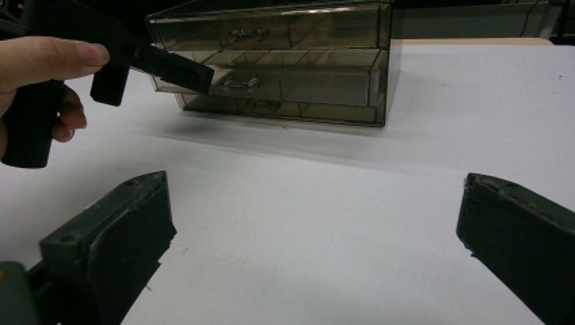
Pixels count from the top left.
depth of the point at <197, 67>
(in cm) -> 23.7cm.
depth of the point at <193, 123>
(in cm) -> 31.9cm.
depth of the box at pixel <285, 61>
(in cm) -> 25.8cm.
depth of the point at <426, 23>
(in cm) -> 144.2cm.
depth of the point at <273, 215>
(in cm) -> 19.9cm.
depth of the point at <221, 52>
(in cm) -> 27.8cm.
